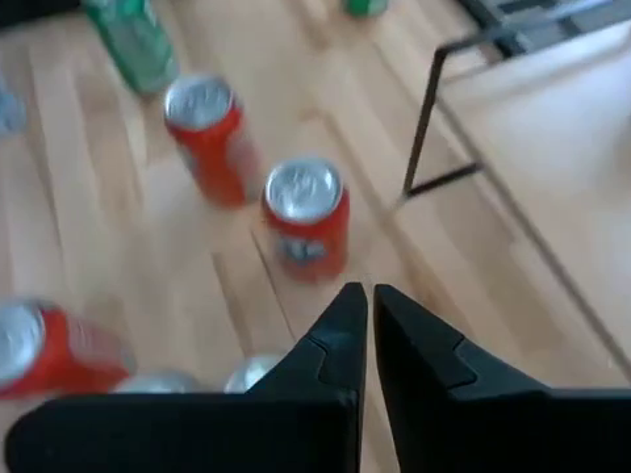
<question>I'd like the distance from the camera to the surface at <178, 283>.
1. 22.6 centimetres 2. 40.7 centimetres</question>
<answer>2.</answer>
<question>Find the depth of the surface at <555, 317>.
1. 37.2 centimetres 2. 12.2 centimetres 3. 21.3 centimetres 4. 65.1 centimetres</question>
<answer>1.</answer>
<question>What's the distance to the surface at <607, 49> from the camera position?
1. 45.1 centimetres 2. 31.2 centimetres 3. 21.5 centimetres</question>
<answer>2.</answer>
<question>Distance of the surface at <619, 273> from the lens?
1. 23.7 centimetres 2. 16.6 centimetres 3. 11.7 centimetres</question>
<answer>1.</answer>
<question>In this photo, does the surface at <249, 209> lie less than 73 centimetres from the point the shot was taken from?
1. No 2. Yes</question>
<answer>2.</answer>
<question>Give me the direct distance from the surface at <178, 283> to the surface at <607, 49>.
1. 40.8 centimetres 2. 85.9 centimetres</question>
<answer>1.</answer>
